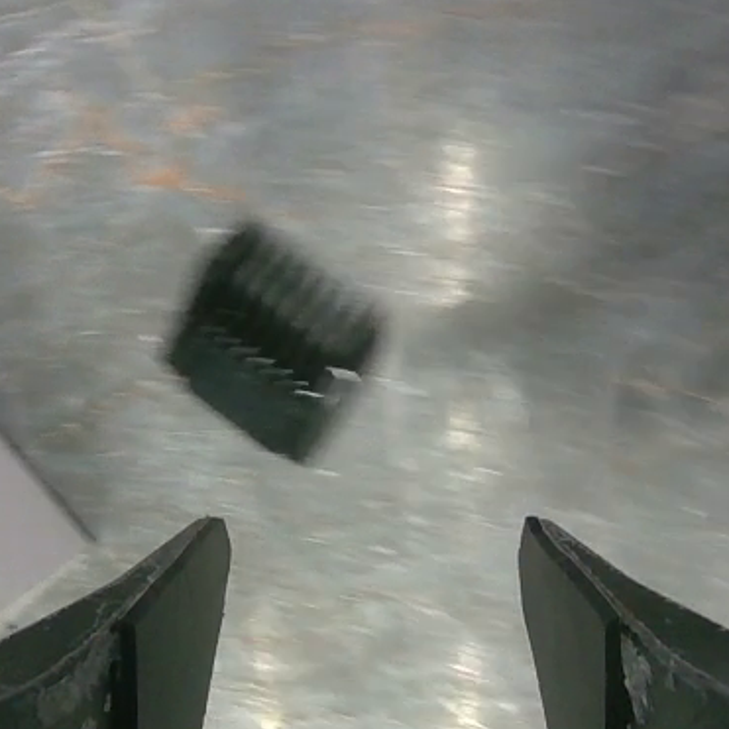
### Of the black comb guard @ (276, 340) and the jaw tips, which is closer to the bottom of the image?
The jaw tips are nearer the bottom of the image than the black comb guard @ (276, 340).

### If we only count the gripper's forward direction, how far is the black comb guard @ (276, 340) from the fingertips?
The black comb guard @ (276, 340) is 5.7 cm ahead.

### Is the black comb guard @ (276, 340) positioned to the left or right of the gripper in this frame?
It's left for the black comb guard @ (276, 340).

